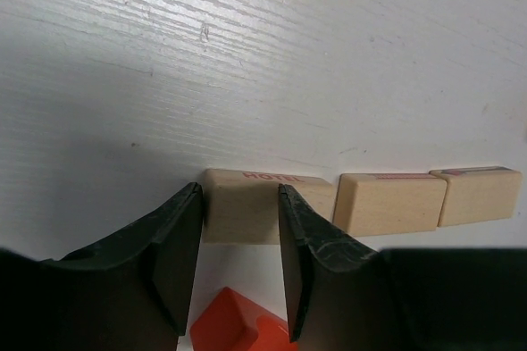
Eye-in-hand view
For the red-orange block at (236, 331) to get to the pale wood block at (482, 193), it must be dragged across the image to the right.
In this shot, the vertical image direction of the red-orange block at (236, 331) with respect to the pale wood block at (482, 193) is down.
